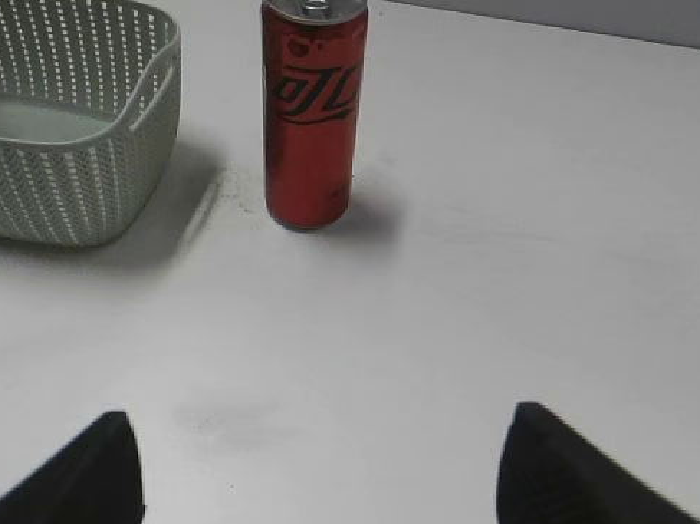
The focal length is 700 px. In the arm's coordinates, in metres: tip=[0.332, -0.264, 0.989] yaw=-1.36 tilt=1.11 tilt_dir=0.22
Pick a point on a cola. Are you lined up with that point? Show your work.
Cola: pixel (314, 114)
Spot straight below the gripper: below the picture
Gap right in the picture ≈ -0.001 m
Gap up in the picture ≈ 0.266 m
Picture right, in the arm's axes = (cos(yaw), sin(yaw)) = (cos(-1.36), sin(-1.36)) = (0.209, -0.978)
Picture up, in the arm's axes = (-sin(yaw), cos(yaw)) = (0.978, 0.209)
Move = gap right × picture right + gap up × picture up = -0.001 × (0.209, -0.978) + 0.266 × (0.978, 0.209) = (0.260, 0.057) m
Target = tip + move = (0.332, -0.264) + (0.260, 0.057) = (0.592, -0.207) m
Distance to move = √(0.260² + 0.057²) = 0.266 m
Lined up (within 0.02 m)? 0.266 ≥ 0.02, so no
